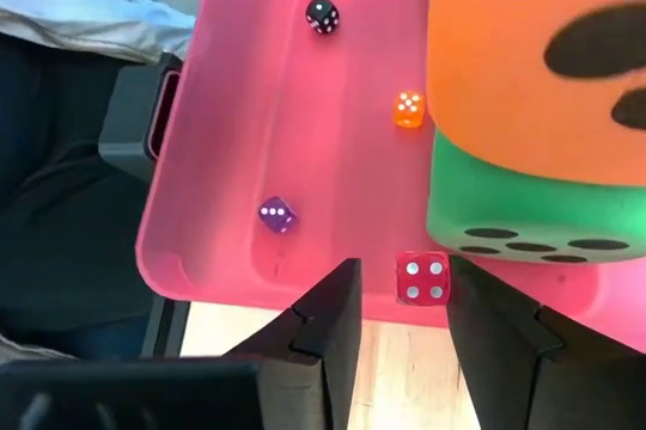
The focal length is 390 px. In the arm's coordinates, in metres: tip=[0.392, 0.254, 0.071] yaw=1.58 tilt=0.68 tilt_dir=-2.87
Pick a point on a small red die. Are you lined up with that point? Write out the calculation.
Small red die: at (421, 266)
Going straight down, the gripper lands at: (410, 279)
Error right in the image ~ 0.004 m
Error up in the image ~ 0.002 m
Image right, in the arm's axes = (cos(yaw), sin(yaw)) = (cos(1.58), sin(1.58)) = (-0.009, 1.000)
Image up, in the arm's axes = (-sin(yaw), cos(yaw)) = (-1.000, -0.009)
Move = error right * image right + error up * image up = 0.004 * (-0.009, 1.000) + 0.002 * (-1.000, -0.009) = (-0.002, 0.004) m
Target = tip + move = (0.392, 0.254) + (-0.002, 0.004) = (0.390, 0.258) m
Distance to move = sqrt((-0.002)**2 + 0.004**2) = 0.004 m
Lined up (within 0.02 m)? 0.004 < 0.02, so yes
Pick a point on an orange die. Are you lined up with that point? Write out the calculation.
Orange die: at (412, 102)
Going straight down, the gripper lands at: (410, 279)
Error right in the image ~ -0.004 m
Error up in the image ~ 0.096 m
Image right, in the arm's axes = (cos(yaw), sin(yaw)) = (cos(1.58), sin(1.58)) = (-0.009, 1.000)
Image up, in the arm's axes = (-sin(yaw), cos(yaw)) = (-1.000, -0.009)
Move = error right * image right + error up * image up = -0.004 * (-0.009, 1.000) + 0.096 * (-1.000, -0.009) = (-0.096, -0.005) m
Target = tip + move = (0.392, 0.254) + (-0.096, -0.005) = (0.296, 0.249) m
Distance to move = sqrt((-0.096)**2 + (-0.005)**2) = 0.096 m
Lined up (within 0.02 m)? 0.096 >= 0.02, so no
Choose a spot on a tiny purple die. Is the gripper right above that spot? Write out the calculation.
Tiny purple die: at (275, 214)
Going straight down, the gripper lands at: (410, 279)
Error right in the image ~ -0.071 m
Error up in the image ~ 0.040 m
Image right, in the arm's axes = (cos(yaw), sin(yaw)) = (cos(1.58), sin(1.58)) = (-0.009, 1.000)
Image up, in the arm's axes = (-sin(yaw), cos(yaw)) = (-1.000, -0.009)
Move = error right * image right + error up * image up = -0.071 * (-0.009, 1.000) + 0.040 * (-1.000, -0.009) = (-0.039, -0.071) m
Target = tip + move = (0.392, 0.254) + (-0.039, -0.071) = (0.353, 0.183) m
Distance to move = sqrt((-0.039)**2 + (-0.071)**2) = 0.081 m
Lined up (within 0.02 m)? 0.081 >= 0.02, so no
